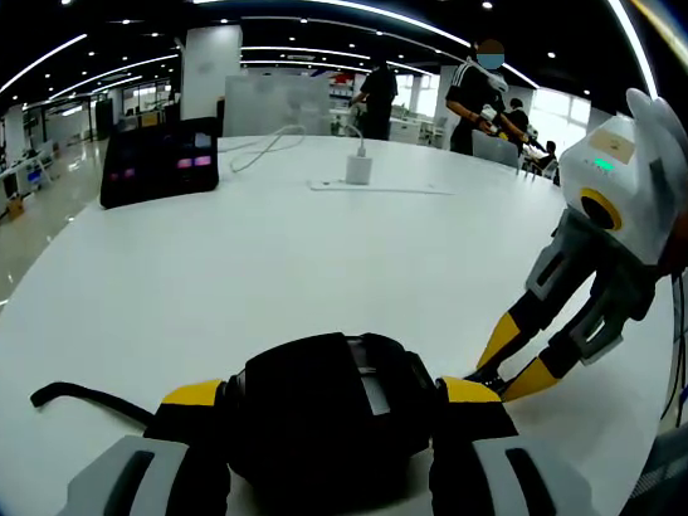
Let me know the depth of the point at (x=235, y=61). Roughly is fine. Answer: 327 cm.
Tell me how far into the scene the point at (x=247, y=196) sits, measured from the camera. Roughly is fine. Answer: 40 cm.
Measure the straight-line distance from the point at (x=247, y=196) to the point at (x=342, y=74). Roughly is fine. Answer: 604 cm.
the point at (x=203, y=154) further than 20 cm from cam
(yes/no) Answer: Yes.
